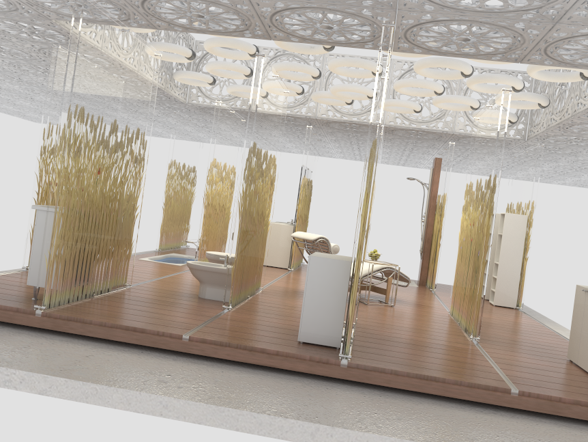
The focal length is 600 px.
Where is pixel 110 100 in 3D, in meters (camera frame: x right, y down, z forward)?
(-1.70, -1.11, 5.57)

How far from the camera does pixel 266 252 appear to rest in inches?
304

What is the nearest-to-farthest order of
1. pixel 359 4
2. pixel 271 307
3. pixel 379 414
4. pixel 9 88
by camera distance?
pixel 379 414, pixel 359 4, pixel 271 307, pixel 9 88

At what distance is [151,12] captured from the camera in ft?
19.0

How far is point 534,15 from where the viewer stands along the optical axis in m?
4.61

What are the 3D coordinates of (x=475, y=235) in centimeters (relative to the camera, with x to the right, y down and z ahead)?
(200, 16, 671)

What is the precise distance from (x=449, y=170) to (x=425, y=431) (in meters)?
7.44

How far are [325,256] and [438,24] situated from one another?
218 centimetres

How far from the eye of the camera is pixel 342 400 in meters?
4.18

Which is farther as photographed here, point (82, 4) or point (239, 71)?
point (239, 71)

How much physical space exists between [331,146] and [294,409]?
11793mm

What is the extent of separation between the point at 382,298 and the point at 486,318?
1454 mm

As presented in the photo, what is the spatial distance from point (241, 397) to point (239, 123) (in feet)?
24.0

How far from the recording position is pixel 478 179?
696cm

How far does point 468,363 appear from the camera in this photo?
5108 millimetres

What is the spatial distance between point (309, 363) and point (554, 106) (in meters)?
6.49

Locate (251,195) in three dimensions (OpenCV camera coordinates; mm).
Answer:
(-446, -264, 6315)

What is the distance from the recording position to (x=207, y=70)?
904cm

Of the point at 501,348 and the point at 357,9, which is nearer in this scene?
the point at 357,9

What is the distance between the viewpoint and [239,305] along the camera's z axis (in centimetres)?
651

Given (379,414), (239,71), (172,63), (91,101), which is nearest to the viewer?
(379,414)

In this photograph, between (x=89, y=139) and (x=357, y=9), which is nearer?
(x=357, y=9)

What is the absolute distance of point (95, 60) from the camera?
5.19m
